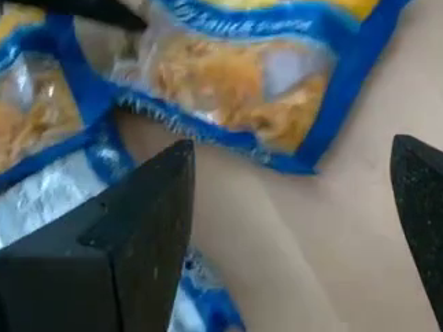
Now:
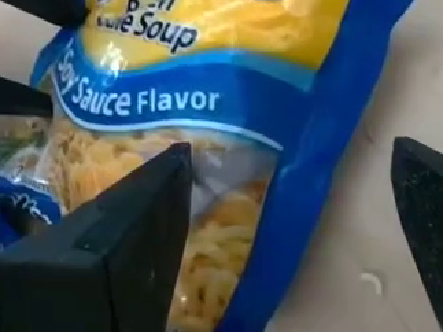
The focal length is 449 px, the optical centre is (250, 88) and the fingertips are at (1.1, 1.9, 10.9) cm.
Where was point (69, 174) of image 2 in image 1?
[196, 64]
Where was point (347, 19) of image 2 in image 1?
out of view
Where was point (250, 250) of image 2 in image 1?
[319, 108]
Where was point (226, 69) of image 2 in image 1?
[314, 12]
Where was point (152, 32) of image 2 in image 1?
out of view
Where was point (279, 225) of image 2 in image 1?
[333, 98]
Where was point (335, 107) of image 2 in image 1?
[368, 44]
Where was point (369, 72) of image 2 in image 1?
[388, 28]
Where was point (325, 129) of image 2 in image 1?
[361, 55]
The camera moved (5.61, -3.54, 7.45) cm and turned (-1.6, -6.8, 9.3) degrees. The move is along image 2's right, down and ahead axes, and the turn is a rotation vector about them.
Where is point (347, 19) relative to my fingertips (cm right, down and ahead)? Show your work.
Match in image 1: out of view, so can't triangulate
Depth by eye ≈ 12.4 cm
Right of the camera = (x - centre x) · depth / focal length = (347 - 250) · 12.4 / 449 = 2.7 cm
Down from the camera = (y - centre y) · depth / focal length = (19 - 88) · 12.4 / 449 = -1.9 cm
Offset = (right, down, depth) - fingertips = (2.7, -1.9, 12.4) - (1.1, 1.9, 10.9) = (1.6, -3.8, 1.5) cm
Is that point where the fingertips would close? no
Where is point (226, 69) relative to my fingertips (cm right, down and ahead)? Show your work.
Match in image 1: (314, 12)
Lens distortion: small
With the camera's turn undone = (314, 12) rotated by (1.6, 6.8, -9.3) degrees = (355, -17)
Shift in x = 355 - 226 = 129 px
Pixels from centre = 355 - 250 = 105 px
Depth = (focal length · move right - pixels from centre · move ahead) / shift = (449 · 5.61 - 105 · 7.45) / 129 = (2518.89 - 782.25) / 129 = 1736.64 / 129 = 13.5 cm
Right of the camera = (x - centre x) · depth / focal length = (226 - 250) · 13.5 / 449 = -0.7 cm
Down from the camera = (y - centre y) · depth / focal length = (69 - 88) · 13.5 / 449 = -0.6 cm
Offset = (right, down, depth) - fingertips = (-0.7, -0.6, 13.5) - (1.1, 1.9, 10.9) = (-1.8, -2.5, 2.6) cm
Is that point where the fingertips would close? no
